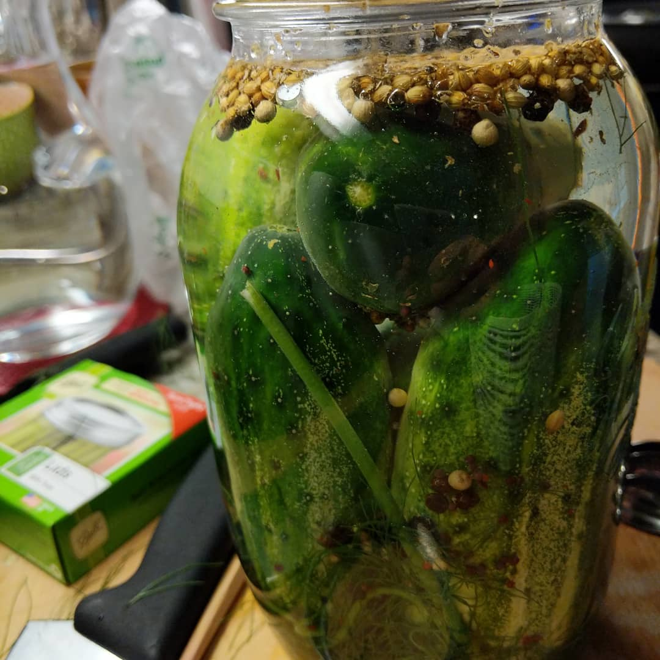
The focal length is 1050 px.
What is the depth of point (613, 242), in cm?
21.8
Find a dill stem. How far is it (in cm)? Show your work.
Location: (346, 438)
Edges: (248, 280), (459, 626)
Size in pixels = √((459 − 248)² + (626 − 280)²) = 405 px
True size ≈ 8.6 cm
Depth = focal length × true size / size in pixels = 1050 × 8.6 / 405 = 22.3 cm
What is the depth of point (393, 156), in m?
0.202
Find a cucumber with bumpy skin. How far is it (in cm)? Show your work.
Location: (525, 429)
Edges: (492, 657), (564, 205)
Size in pixels = √((564 − 492)² + (657 − 205)²) = 458 px
True size ≈ 9.7 cm
Depth = focal length × true size / size in pixels = 1050 × 9.7 / 458 = 22.2 cm
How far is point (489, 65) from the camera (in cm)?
21.2
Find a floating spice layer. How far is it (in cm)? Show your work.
Location: (431, 82)
Edges: (214, 96), (619, 73)
Size in pixels = √((619 − 214)² + (96 − 73)²) = 406 px
True size ≈ 8.3 cm
Depth = focal length × true size / size in pixels = 1050 × 8.3 / 406 = 21.5 cm
